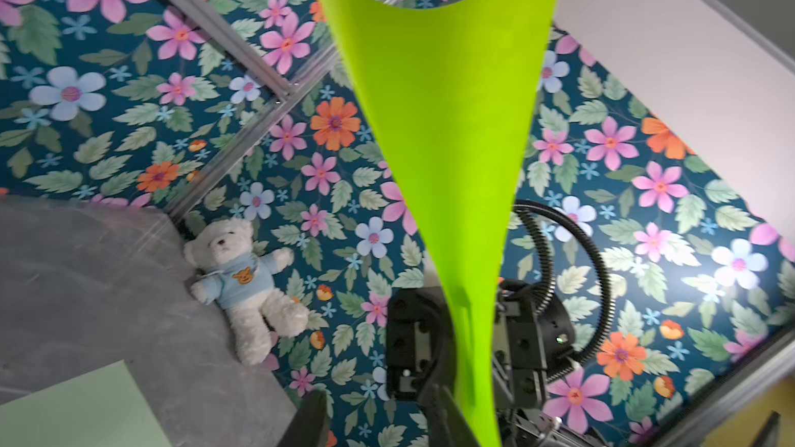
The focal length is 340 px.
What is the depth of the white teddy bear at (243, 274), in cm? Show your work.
Actual size: about 29.7 cm
Opposite edges: (207, 226), (289, 336)
Apparent size = sqrt((289 - 207)^2 + (336 - 226)^2) = 137 px
Distance from the camera = focal length * actual size / apparent size = 340 * 29.7 / 137 = 73.7 cm
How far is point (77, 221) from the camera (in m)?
0.600
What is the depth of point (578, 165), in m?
0.721
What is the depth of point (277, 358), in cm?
82.7
